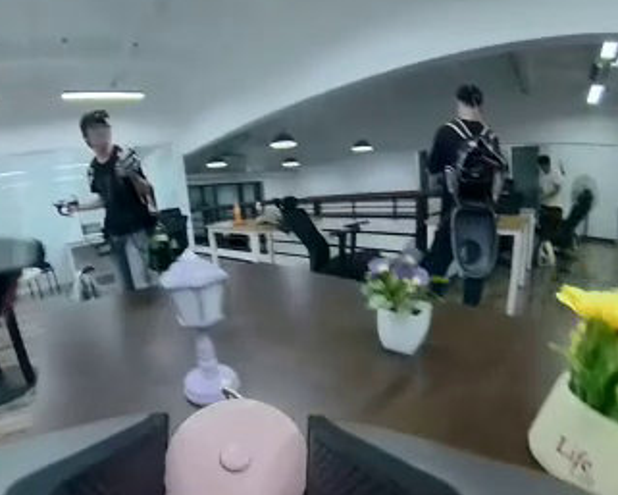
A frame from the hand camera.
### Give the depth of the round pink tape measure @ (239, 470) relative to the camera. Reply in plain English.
Relative to the camera, the round pink tape measure @ (239, 470) sits at a depth of 0.08m.

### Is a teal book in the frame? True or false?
False.

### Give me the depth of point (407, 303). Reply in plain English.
The distance from the camera to point (407, 303) is 0.42m.

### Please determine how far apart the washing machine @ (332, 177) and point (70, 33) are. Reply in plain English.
I don't see the washing machine anywhere in the frame.

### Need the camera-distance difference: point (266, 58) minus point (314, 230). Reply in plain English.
Relative to the camera, point (266, 58) is deeper than point (314, 230) by 0.79m.

